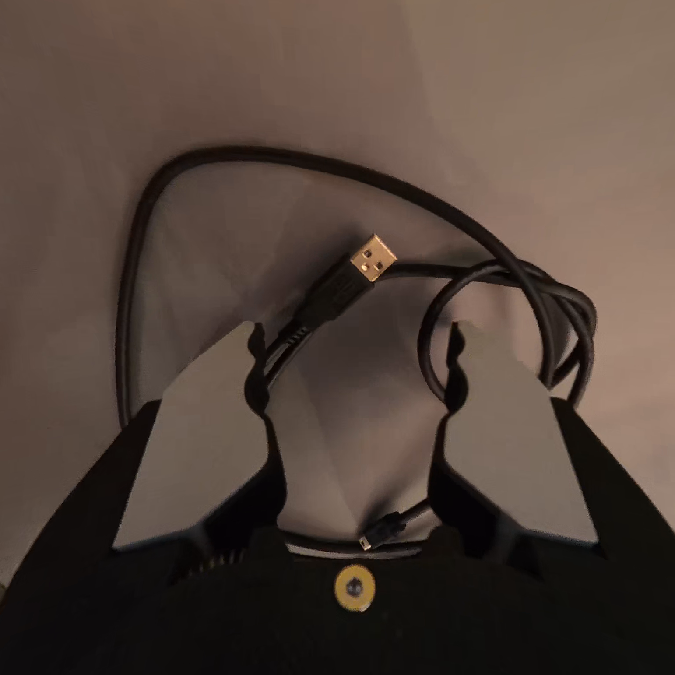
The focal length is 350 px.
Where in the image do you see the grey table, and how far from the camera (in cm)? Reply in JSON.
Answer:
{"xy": [395, 36], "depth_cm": 11.4}

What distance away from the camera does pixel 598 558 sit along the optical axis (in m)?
0.054

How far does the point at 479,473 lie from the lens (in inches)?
2.71

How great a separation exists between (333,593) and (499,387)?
0.065 m

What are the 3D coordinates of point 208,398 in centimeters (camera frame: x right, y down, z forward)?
(-3.3, 1.6, 9.2)

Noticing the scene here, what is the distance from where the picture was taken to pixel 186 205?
0.456 feet

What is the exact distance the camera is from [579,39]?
0.109 metres

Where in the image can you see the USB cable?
(404, 189)

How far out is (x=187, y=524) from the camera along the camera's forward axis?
64 millimetres

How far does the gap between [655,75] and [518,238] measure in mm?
63

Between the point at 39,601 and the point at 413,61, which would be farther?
the point at 413,61

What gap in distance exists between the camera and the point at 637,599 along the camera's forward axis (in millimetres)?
49

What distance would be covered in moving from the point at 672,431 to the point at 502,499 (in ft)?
0.521

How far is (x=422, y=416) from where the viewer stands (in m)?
0.165

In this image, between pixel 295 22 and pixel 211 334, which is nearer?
pixel 295 22

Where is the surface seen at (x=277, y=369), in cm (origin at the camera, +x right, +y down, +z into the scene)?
(-2.5, 1.4, 15.3)

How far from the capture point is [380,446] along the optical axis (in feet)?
0.568

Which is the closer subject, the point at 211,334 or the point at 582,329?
the point at 582,329
